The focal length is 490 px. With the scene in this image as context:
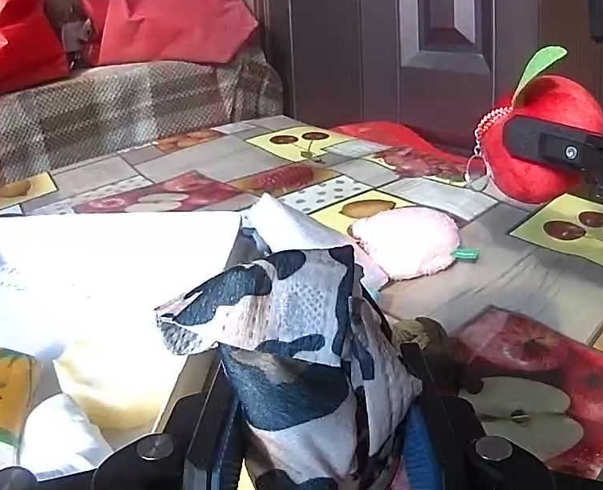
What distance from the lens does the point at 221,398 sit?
95 millimetres

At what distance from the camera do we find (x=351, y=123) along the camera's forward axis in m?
1.026

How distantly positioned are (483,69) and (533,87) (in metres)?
0.636

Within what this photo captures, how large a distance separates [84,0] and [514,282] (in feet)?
2.887

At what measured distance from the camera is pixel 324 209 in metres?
0.464

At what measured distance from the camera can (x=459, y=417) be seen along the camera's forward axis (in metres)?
0.089

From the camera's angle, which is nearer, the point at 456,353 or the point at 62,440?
the point at 62,440

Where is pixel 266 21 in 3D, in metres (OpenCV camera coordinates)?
(-0.073, -0.447, 0.915)

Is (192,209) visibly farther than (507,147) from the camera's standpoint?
Yes

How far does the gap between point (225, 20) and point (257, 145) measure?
275mm

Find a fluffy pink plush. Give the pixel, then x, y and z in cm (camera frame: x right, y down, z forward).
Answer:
(406, 241), at (7.1, -0.2, 32.8)

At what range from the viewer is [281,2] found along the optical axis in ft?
2.849

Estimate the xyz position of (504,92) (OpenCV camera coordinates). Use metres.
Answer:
(0.335, -0.252, 0.737)

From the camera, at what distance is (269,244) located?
282 mm

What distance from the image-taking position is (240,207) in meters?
0.471

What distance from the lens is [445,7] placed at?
2.559ft

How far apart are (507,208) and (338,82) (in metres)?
0.630

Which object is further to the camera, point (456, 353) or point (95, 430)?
point (456, 353)

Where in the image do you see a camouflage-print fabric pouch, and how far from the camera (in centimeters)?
[303,365], 9.0 centimeters

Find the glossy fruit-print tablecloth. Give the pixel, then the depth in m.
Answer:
(557, 389), 0.225 m
